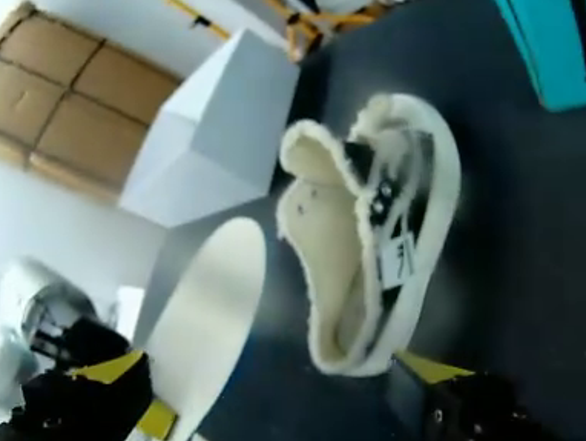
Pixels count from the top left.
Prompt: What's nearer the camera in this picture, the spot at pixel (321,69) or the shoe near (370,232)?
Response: The shoe near (370,232) is in front.

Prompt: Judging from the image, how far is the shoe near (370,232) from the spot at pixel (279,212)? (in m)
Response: It comes to 0.089 metres.

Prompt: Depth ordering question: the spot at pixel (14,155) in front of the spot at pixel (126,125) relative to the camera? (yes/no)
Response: Yes

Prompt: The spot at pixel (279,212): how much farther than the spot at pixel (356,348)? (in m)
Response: It's 0.048 metres deeper.

